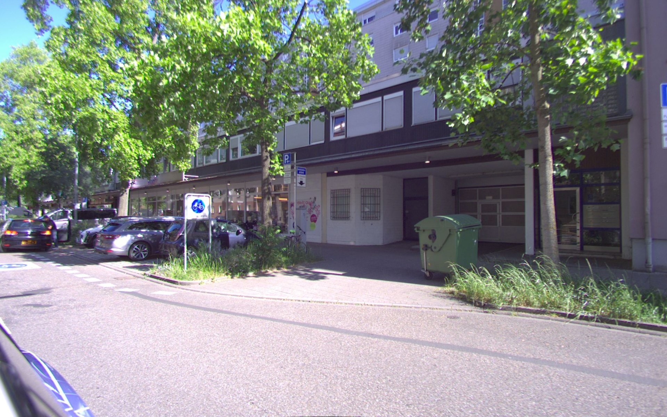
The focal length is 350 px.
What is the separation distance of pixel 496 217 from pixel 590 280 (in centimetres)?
1145

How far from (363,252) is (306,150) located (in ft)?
24.0

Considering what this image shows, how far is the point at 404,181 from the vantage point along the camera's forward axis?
1776 centimetres

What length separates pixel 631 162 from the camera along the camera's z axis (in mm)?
8889

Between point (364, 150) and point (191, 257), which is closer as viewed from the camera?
point (191, 257)

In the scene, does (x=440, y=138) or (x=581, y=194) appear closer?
(x=440, y=138)

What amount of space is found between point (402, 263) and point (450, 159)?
5004 millimetres

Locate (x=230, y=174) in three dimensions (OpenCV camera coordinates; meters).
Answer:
(-6.62, -2.14, 23.47)

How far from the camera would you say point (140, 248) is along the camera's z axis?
12008 mm

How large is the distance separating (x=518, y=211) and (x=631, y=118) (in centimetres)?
872

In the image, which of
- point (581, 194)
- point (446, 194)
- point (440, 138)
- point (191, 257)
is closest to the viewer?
point (191, 257)

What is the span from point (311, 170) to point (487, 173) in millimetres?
7857

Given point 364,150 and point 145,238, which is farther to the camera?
point 364,150

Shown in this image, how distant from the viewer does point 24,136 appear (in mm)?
35165

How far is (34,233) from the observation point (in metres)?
14.8

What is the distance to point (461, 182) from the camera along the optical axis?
18.2 meters

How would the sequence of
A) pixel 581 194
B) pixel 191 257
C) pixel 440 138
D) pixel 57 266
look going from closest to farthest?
pixel 191 257 → pixel 57 266 → pixel 440 138 → pixel 581 194

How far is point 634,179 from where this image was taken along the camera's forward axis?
8.17 m

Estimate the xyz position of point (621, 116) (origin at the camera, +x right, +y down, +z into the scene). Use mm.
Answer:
(6962, -2095, 8223)

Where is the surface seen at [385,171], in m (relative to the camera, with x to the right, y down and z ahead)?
(2.50, -1.50, 15.17)

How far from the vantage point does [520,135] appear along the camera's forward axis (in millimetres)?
8338

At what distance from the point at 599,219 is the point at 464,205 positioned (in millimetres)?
7518

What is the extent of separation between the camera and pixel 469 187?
59.0 ft
